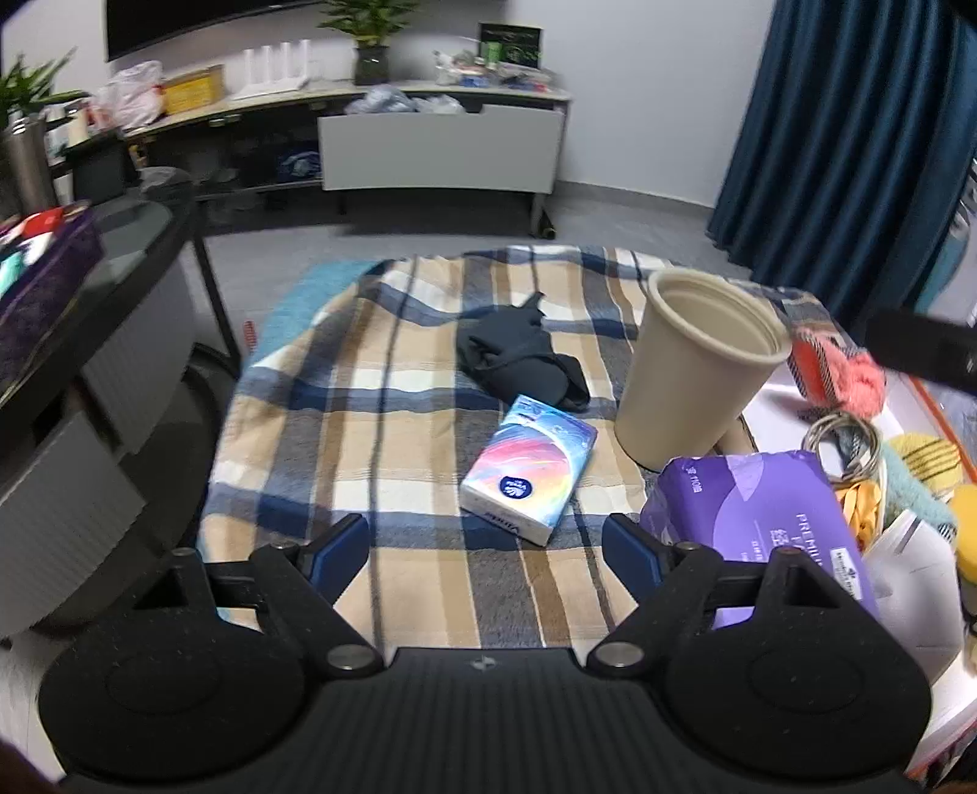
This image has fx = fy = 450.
If the photo were flipped horizontally, which side would the purple tissue package be on, left or right?
(a) left
(b) right

a

Starting a slow downward pan at the top of the picture, which would a viewer see before the other: the beige cup or the purple tissue package?
(a) the purple tissue package
(b) the beige cup

b

